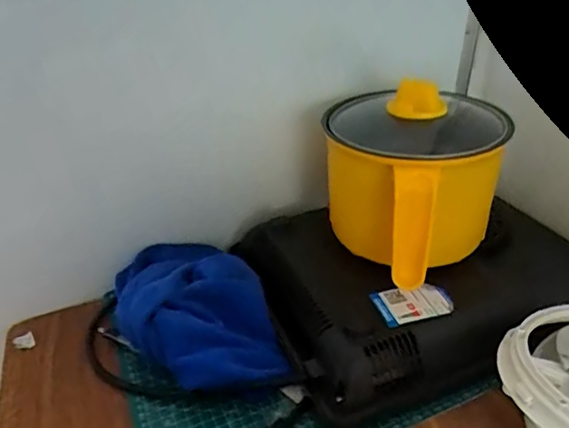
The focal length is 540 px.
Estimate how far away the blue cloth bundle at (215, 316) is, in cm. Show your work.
Endpoints: (114, 316), (270, 317)
Physical span ≈ 14.9 cm
Span in the image = sqrt((270 - 114)^2 + (317 - 316)^2) = 156 px
Distance from the camera = focal length * physical span / span in the image = 540 * 14.9 / 156 = 51.6 cm
